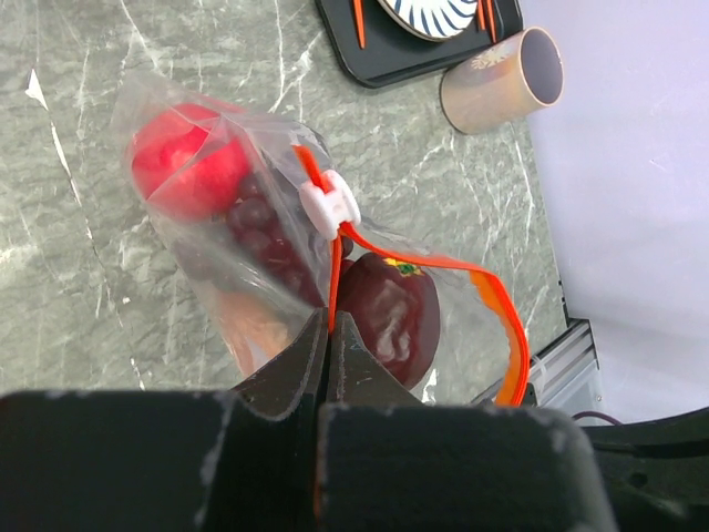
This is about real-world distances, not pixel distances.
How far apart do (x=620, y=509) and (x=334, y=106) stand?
0.403 metres

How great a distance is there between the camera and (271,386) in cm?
8.2

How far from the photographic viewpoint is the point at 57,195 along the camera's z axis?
310 mm

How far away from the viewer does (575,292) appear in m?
0.726

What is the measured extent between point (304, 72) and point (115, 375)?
12.72 inches

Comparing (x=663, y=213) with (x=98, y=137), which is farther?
(x=663, y=213)

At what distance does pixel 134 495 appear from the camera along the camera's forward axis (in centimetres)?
2.9

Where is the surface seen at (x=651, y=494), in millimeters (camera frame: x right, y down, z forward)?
(121, 91, 173)

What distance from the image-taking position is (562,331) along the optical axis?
27.17 inches

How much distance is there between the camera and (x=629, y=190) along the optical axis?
61.4cm

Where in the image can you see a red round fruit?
(178, 155)

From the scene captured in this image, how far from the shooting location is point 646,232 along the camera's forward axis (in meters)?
0.615

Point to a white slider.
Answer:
(329, 204)

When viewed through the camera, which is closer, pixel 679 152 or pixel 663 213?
pixel 679 152

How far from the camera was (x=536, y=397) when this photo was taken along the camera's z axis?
63.4cm

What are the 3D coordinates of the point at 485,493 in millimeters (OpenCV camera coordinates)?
(9, 15, 29)

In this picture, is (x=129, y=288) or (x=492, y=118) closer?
(x=129, y=288)

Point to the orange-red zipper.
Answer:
[335, 267]

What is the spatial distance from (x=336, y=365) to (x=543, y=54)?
513 millimetres

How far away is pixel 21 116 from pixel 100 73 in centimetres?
6.4
